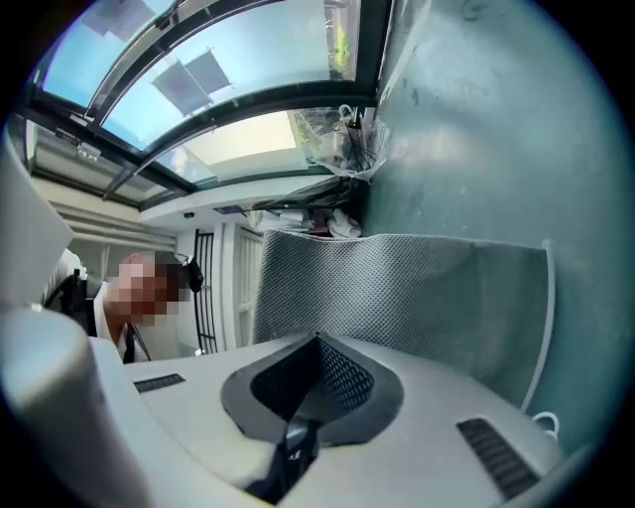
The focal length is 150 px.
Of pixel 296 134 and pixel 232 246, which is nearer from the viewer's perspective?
pixel 296 134

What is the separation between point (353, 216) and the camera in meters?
1.76

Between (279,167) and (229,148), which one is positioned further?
(279,167)

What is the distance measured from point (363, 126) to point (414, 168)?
79.4cm

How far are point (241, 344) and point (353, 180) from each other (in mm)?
4154

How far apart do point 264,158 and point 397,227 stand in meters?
1.74

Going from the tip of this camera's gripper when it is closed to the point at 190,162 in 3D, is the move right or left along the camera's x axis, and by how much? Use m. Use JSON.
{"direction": "left", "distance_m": 1.704}

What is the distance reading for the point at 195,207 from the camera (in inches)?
82.57

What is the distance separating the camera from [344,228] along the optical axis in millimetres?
1734

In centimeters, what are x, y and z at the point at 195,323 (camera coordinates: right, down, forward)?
(-319.8, 185.6, 315.0)

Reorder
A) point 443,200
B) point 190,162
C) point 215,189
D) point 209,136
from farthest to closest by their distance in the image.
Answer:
1. point 215,189
2. point 190,162
3. point 209,136
4. point 443,200

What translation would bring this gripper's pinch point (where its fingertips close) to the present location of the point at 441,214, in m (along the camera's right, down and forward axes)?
(0.419, -0.184, 0.290)

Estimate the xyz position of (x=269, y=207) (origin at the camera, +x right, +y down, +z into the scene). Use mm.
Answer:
(-553, -563, 1704)

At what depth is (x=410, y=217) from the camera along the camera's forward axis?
601 mm

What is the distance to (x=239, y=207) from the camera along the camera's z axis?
225.8 cm

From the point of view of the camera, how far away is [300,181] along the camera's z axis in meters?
1.83

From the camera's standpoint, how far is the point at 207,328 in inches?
122.18

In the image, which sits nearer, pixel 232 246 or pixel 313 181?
pixel 313 181

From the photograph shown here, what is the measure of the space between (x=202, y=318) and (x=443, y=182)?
4.72 meters

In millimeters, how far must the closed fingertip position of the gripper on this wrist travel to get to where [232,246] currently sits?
3678

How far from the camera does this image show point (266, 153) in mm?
1532

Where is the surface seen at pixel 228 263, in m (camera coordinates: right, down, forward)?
(-2.018, 0.203, 3.188)

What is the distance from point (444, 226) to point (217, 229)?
4.04 metres

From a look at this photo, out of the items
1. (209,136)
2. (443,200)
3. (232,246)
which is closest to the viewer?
(443,200)

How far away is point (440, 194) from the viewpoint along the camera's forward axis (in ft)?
1.28

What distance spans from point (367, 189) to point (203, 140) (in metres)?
1.82
